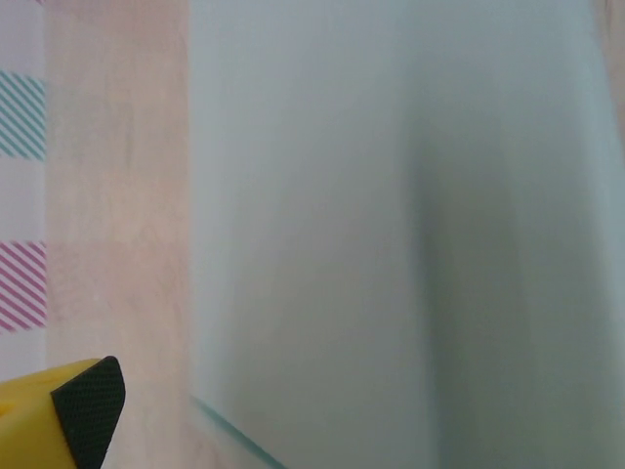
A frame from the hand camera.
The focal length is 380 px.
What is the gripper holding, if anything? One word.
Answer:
Nothing
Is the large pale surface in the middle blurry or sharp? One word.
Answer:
Blurry
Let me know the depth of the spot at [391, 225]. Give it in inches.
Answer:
The camera is separated from the spot at [391, 225] by 5 in.
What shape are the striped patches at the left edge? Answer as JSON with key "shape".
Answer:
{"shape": "rectangular"}
